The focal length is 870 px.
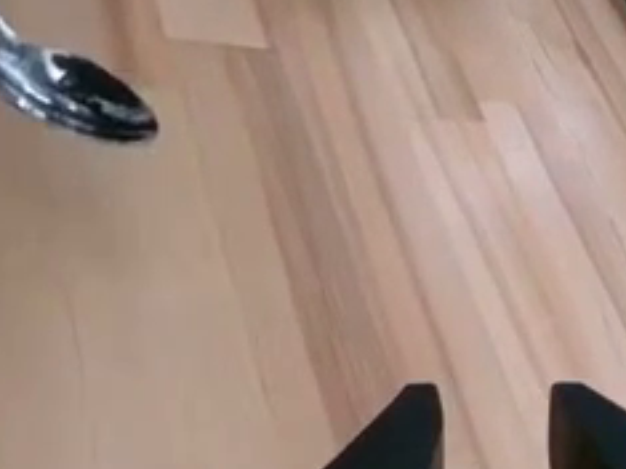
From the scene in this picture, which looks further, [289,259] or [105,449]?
[289,259]

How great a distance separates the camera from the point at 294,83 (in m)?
0.34

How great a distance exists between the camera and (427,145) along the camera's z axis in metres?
0.35

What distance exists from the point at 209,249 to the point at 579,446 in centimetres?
20.3

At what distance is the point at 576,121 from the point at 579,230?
0.07 meters

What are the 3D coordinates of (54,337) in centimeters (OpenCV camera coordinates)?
(-7.0, 2.9, 24.8)

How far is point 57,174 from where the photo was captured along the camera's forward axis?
0.28 meters

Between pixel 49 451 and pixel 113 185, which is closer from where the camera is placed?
pixel 49 451

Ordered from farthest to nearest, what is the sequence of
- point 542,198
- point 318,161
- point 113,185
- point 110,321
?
1. point 542,198
2. point 318,161
3. point 113,185
4. point 110,321

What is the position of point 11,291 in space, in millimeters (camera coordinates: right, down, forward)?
(-82, 16, 251)

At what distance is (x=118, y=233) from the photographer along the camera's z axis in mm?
275

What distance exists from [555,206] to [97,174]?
0.628ft

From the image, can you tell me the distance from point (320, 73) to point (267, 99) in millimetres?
32

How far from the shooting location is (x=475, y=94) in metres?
0.39

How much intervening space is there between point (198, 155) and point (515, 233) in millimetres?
131

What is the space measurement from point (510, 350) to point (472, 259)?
3.9cm

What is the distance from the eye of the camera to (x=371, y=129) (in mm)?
347

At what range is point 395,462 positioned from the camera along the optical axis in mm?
80

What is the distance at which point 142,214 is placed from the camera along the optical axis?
282mm

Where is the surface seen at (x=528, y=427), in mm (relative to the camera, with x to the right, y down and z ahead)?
(76, 68, 294)

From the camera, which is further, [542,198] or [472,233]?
[542,198]

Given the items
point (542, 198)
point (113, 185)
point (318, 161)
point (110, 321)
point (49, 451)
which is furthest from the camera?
point (542, 198)

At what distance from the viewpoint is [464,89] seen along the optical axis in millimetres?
387
